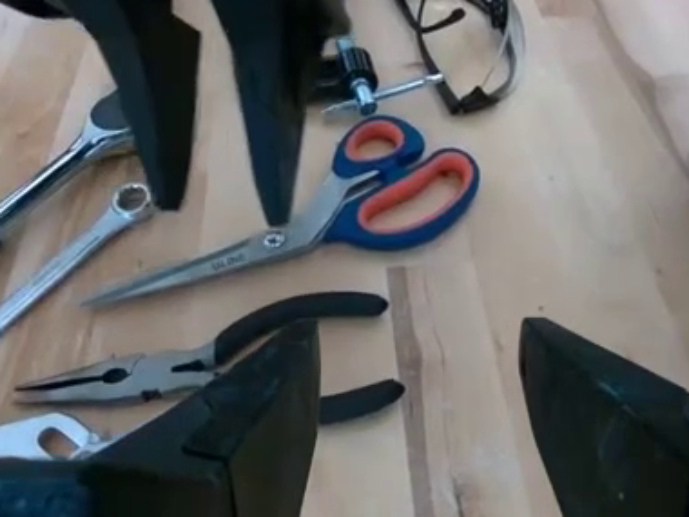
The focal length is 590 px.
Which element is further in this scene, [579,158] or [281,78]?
[579,158]

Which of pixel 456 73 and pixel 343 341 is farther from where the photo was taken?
pixel 456 73

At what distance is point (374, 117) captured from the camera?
1.075 ft

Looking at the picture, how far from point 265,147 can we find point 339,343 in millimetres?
109

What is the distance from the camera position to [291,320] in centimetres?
26.3

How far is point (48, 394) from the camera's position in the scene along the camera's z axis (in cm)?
24.2

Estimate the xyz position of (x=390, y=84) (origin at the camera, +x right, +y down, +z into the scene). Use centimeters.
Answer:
(2.9, -10.8, 35.7)

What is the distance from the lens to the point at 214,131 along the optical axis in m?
0.33

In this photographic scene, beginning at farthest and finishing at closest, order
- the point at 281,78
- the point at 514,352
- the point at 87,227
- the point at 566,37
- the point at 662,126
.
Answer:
the point at 566,37 > the point at 662,126 > the point at 87,227 > the point at 514,352 > the point at 281,78

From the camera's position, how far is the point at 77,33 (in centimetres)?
38.5

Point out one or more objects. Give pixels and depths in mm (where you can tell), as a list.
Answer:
- safety glasses (512, 53)
- red-handled scissors (330, 224): 289 mm

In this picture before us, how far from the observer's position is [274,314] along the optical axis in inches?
10.24

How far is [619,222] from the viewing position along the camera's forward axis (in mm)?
300

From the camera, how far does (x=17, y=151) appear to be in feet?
1.06

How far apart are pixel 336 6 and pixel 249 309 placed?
139 mm

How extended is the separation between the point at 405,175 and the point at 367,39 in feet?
0.42

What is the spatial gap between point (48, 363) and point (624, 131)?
1.071 ft

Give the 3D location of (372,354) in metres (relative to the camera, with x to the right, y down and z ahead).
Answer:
(0.013, 0.042, 0.258)
